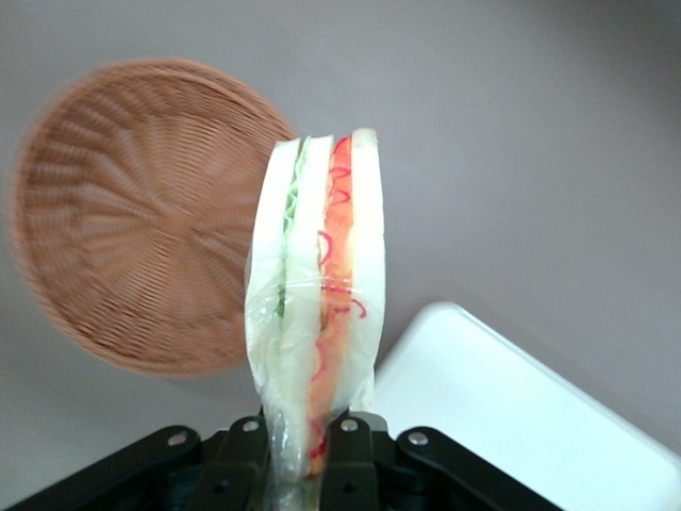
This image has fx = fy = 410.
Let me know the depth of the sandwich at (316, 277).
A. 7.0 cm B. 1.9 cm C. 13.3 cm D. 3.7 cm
C
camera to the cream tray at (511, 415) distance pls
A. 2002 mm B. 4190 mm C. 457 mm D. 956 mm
C
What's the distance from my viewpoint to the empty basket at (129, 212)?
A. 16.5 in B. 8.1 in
A
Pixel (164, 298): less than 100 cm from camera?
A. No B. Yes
B
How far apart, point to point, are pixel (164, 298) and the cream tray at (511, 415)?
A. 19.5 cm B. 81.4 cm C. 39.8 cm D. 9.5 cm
C
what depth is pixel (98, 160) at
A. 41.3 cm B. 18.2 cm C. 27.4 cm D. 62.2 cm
A
